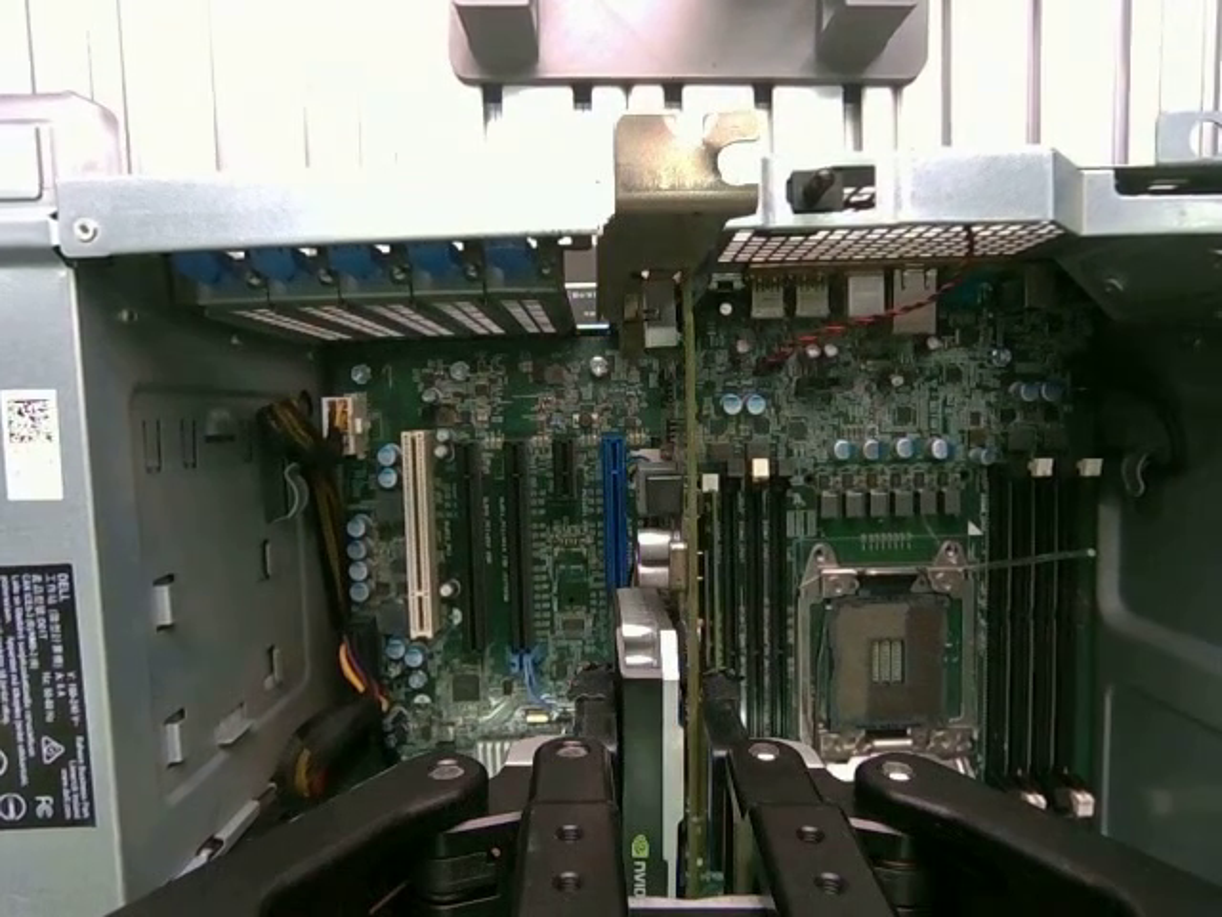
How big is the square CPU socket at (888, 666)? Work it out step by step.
Real size: about 5.6 cm
Opposite edges: (887, 726), (890, 598)
Size in the image = sqrt((890 - 887)^2 + (726 - 598)^2) = 128 px
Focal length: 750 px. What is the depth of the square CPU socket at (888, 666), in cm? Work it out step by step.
Distance = focal length * real size / size in the image = 750 * 5.6 / 128 = 32.8 cm
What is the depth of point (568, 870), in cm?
7.7
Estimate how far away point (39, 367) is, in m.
0.173
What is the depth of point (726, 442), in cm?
31.7
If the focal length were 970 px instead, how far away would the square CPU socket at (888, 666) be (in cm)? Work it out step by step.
Distance = focal length * real size / size in the image = 970 * 5.6 / 128 = 42.4 cm
